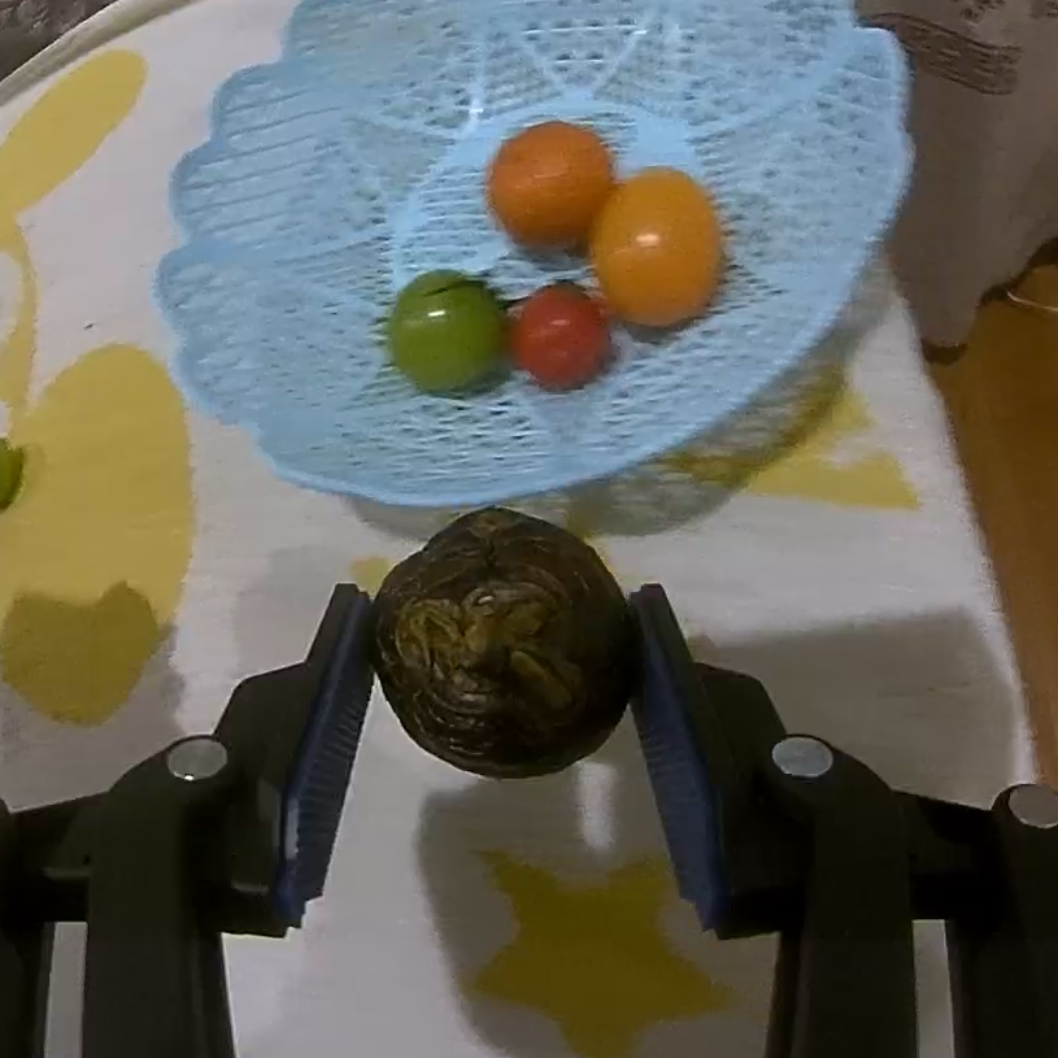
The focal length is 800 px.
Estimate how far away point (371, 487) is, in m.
0.169
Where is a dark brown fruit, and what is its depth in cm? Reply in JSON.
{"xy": [499, 644], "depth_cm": 10.4}
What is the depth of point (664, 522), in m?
0.194
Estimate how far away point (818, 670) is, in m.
0.166
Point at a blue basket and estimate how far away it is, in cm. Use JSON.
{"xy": [295, 170], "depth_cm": 26.1}
